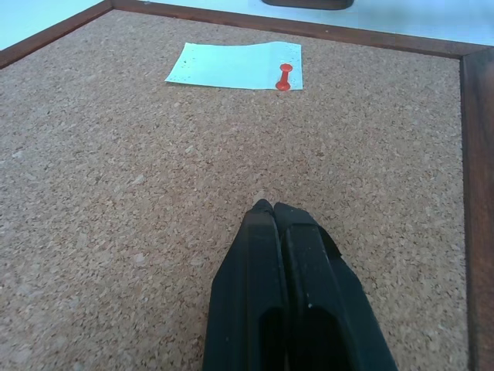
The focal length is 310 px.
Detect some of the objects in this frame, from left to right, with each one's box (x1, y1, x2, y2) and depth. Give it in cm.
- cork board: [0, 11, 467, 370], 11.9 cm
- light blue paper note: [165, 42, 303, 90], 18.0 cm
- red push pin: [276, 63, 293, 90], 16.6 cm

